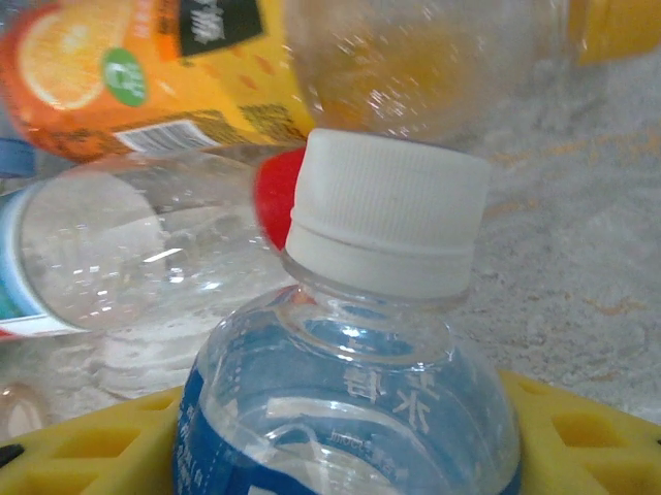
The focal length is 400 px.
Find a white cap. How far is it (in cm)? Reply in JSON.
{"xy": [386, 213], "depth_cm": 6.4}
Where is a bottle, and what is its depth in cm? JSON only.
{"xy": [336, 386], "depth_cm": 6.3}
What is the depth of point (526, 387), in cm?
8.1
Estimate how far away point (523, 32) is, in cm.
11.9
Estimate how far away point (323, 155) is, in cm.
6.8
